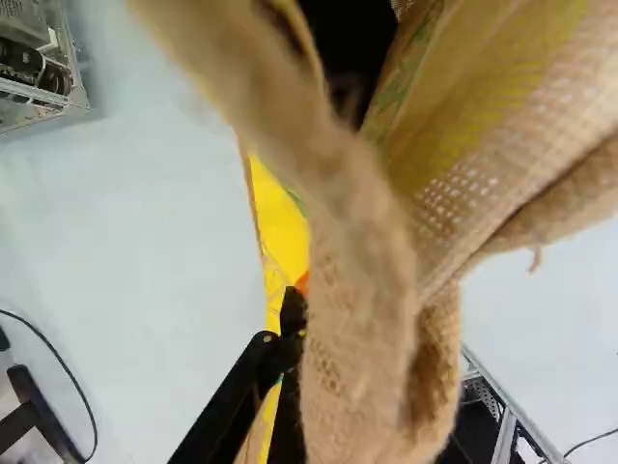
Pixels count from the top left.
Question: Can you tell how far the spot at pixel (x=104, y=12) is from the camera? Report lengths in cm. Tell me briefly.
Answer: About 57.0 cm from the camera.

Question: Tell me how far into the scene the spot at pixel (x=81, y=318) sits, measured from the camera. Report lengths in cm. Answer in a sentence.
Answer: It's 83.9 cm away.

Question: The spot at pixel (x=175, y=375) — depth? Report lengths in cm. Tell me briefly.
Answer: Looks like 89.4 cm.

